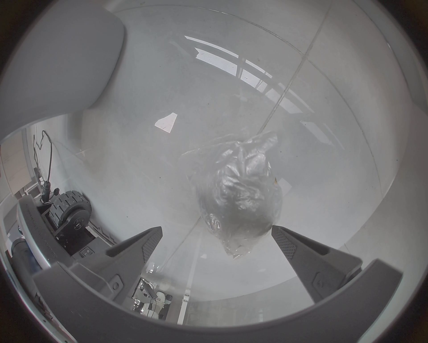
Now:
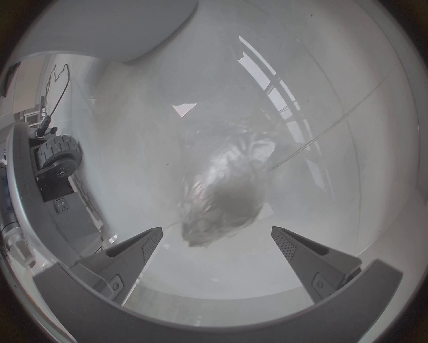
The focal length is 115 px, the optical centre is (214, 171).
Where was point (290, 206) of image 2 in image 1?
[306, 174]
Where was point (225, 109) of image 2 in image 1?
[204, 108]
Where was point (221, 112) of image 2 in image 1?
[201, 113]
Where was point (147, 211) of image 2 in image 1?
[173, 231]
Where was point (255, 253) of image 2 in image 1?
hidden
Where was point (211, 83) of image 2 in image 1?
[181, 91]
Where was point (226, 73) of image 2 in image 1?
[191, 76]
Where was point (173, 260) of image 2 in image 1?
[215, 267]
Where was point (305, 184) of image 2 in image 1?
[311, 146]
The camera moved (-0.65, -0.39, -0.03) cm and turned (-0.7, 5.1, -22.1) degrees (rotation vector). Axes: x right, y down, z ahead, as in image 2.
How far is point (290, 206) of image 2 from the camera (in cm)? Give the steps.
Match in image 1: (306, 174)
Lens distortion: too large to triangulate
Depth ≈ 14.7 cm
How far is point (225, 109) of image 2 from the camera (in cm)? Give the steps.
Match in image 1: (204, 108)
Lens distortion: too large to triangulate
Depth ≈ 12.2 cm
